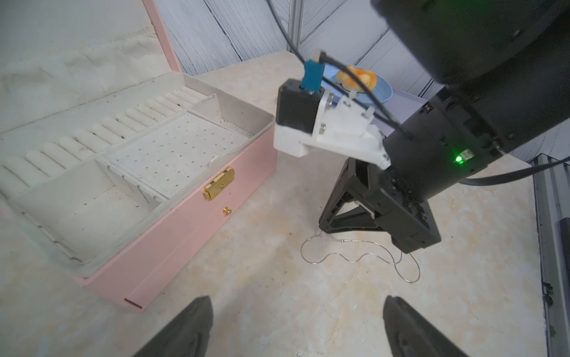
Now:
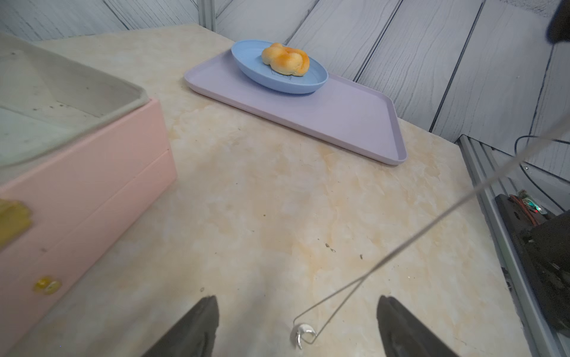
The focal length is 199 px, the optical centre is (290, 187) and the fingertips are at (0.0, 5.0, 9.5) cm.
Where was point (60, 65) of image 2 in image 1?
[232, 101]
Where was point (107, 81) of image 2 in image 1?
[255, 111]
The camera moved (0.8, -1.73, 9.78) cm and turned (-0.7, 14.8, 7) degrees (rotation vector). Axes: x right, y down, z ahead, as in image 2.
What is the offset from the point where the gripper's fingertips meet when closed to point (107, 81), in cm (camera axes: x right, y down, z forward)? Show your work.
In image 1: (255, 111)
Lens distortion: small
Corrected for the turn = (255, 111) rotated by (0.7, -14.8, -7) degrees = (187, 110)
Parallax in x = 187 − 107 = 80 px
Pixels from centre = 187 − 290 = -103 px
Depth = (focal length × move right − pixels from centre × move ahead) / parallax = (199 × 0.8 − (-103) × 9.78) / 80 = (159.2 − (-1007.34)) / 80 = 1166.54 / 80 = 14.6 cm
Right of the camera ≈ -13.5 cm
Down from the camera ≈ -7.3 cm
Offset = (right, down, depth) − fingertips = (-13.5, -7.3, 14.6) − (0.0, 5.0, 9.5) = (-13.5, -12.3, 5.1) cm
Is that point where the fingertips would close? no
